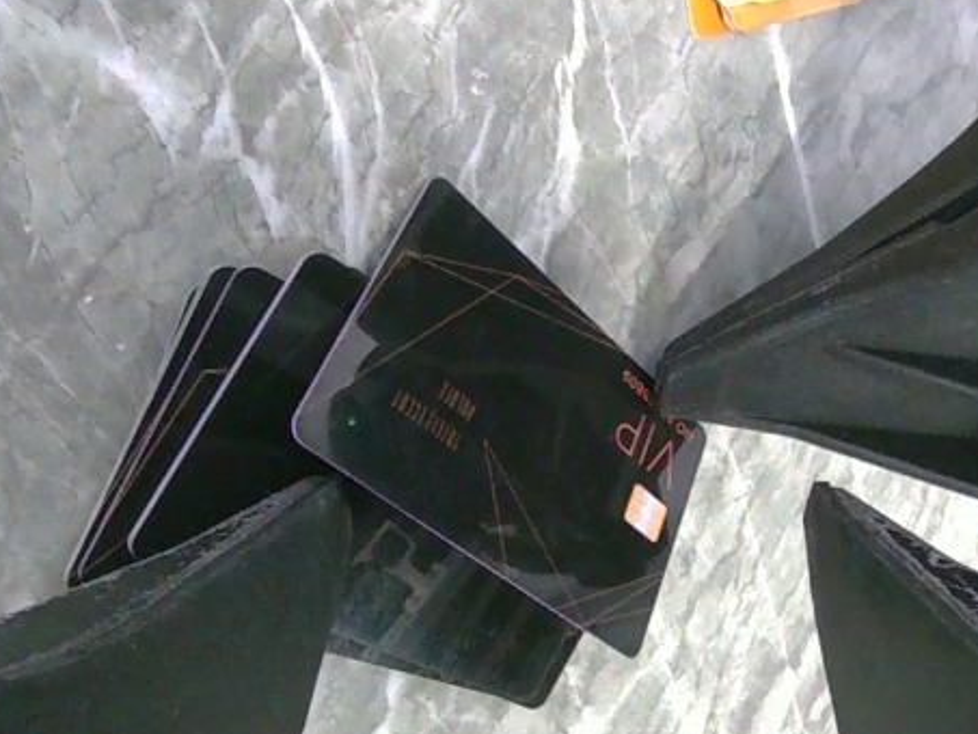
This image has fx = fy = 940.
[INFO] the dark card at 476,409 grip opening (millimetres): 50
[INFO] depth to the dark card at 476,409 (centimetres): 16.0
